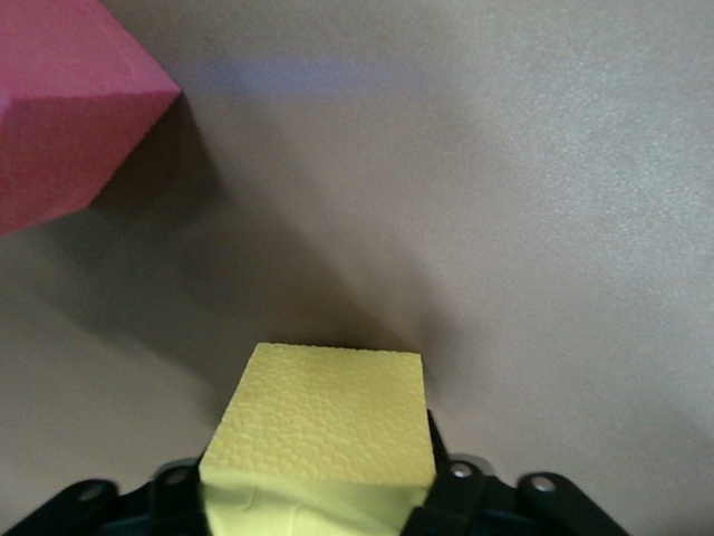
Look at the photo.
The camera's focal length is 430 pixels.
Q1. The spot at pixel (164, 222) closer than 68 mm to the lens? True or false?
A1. False

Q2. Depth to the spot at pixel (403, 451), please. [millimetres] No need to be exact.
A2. 114

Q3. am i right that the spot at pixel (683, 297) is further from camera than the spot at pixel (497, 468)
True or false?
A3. False

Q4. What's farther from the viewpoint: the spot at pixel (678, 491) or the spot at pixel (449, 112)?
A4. spot at pixel (678, 491)

